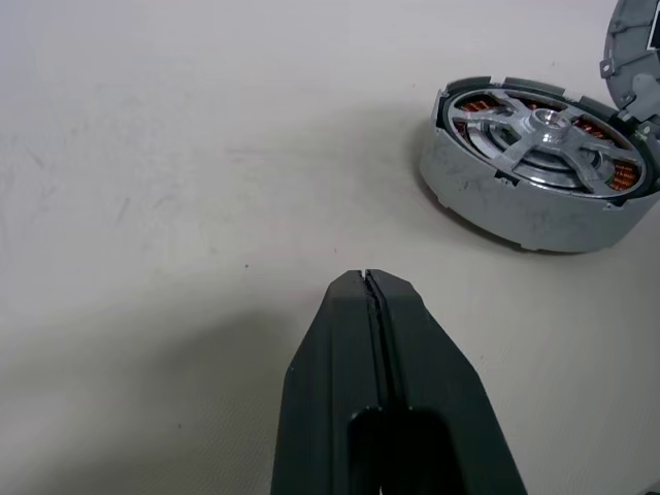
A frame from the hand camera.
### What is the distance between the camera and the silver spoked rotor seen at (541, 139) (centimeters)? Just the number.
15.4

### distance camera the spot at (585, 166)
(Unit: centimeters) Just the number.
14.8

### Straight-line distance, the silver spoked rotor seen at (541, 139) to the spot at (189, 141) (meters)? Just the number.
0.145

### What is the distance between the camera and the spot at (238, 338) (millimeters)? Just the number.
114

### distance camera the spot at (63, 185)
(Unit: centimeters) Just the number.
15.0

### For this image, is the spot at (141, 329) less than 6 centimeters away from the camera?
no

